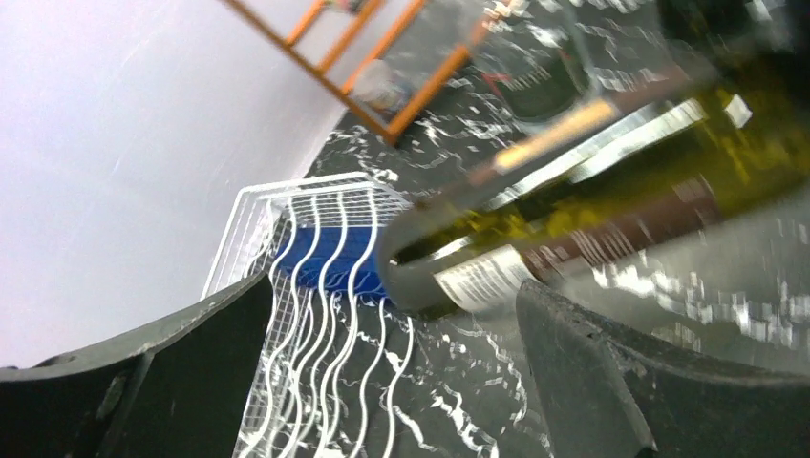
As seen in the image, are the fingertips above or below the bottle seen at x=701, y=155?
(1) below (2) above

(1)

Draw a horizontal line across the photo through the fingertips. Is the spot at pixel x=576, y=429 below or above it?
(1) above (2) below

(2)

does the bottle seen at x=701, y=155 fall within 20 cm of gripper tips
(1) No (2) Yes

(2)

